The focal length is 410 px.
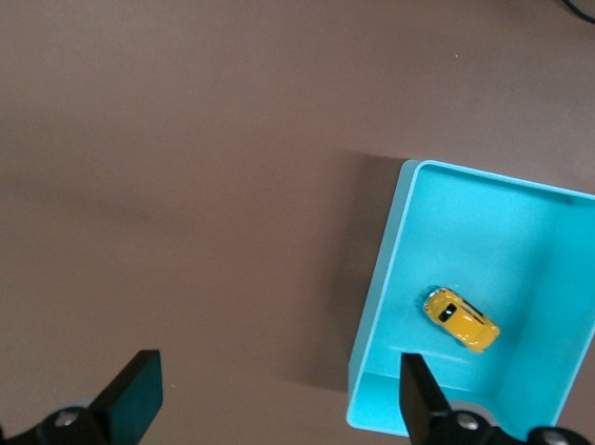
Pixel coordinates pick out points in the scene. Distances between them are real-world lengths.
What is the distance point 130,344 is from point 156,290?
93 millimetres

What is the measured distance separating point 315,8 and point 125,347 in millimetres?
505

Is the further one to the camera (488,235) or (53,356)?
(53,356)

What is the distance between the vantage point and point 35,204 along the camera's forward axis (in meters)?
0.527

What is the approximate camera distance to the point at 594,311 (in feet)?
1.408

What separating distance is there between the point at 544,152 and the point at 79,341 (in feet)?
2.172

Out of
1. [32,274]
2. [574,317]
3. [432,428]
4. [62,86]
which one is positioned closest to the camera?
[432,428]

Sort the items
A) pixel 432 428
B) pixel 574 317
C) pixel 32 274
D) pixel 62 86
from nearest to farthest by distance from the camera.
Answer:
1. pixel 432 428
2. pixel 574 317
3. pixel 62 86
4. pixel 32 274

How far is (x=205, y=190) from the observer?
1.683 ft

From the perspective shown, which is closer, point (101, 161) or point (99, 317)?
point (101, 161)

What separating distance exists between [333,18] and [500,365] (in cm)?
50.5

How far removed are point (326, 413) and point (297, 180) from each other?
0.343m

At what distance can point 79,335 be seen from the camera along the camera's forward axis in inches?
22.57

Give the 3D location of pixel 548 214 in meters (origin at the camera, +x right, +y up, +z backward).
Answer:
(0.317, 0.011, -0.501)

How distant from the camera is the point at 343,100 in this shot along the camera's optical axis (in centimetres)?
47.8

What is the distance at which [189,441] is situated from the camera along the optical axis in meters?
0.613

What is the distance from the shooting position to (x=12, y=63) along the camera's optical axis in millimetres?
483

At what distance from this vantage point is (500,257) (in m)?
0.519

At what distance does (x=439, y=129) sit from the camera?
48.2 cm

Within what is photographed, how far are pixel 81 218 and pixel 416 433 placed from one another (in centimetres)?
51.7

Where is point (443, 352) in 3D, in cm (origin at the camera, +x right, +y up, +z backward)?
(20.3, -18.1, -55.9)

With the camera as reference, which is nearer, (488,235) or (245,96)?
(245,96)

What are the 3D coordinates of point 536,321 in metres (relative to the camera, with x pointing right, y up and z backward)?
(0.310, -0.129, -0.517)
